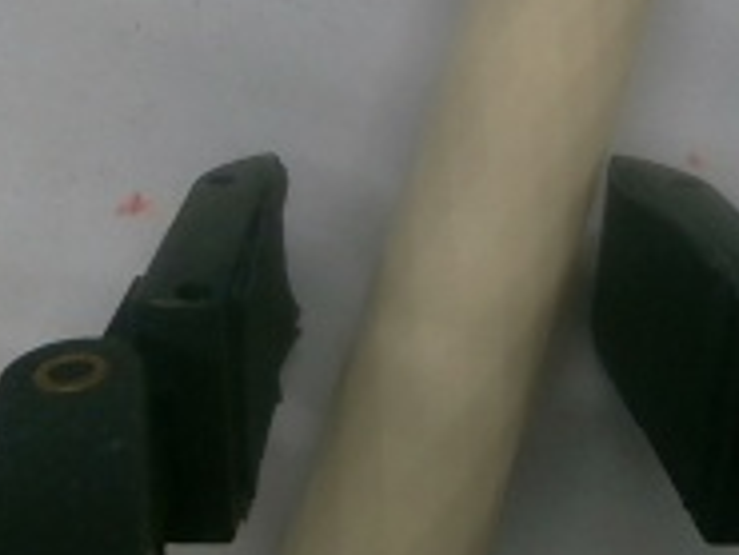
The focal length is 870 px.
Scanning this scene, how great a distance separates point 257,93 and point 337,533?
5.9 centimetres

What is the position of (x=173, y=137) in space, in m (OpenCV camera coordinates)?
(-0.026, -0.019, 0.116)

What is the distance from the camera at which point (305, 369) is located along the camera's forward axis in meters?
0.111

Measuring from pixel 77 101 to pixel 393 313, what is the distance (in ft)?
0.177

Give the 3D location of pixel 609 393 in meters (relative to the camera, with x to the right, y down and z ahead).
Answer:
(0.030, 0.014, 0.110)

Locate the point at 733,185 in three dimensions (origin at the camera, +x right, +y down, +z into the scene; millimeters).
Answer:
(49, -12, 116)

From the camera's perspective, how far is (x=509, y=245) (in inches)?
3.89

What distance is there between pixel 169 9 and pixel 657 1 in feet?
0.228

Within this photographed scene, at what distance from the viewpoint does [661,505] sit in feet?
0.350

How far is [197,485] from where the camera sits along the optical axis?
0.072m

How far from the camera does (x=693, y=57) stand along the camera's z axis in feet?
0.392

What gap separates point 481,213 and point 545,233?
11mm

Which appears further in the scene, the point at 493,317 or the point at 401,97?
the point at 401,97

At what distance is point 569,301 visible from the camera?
100 millimetres

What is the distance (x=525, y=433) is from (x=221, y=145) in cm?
5.4

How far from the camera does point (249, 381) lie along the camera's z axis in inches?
3.06

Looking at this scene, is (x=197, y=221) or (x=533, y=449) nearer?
(x=197, y=221)

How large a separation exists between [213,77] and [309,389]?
45 millimetres

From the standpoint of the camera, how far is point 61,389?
67 millimetres

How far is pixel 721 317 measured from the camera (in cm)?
7.4
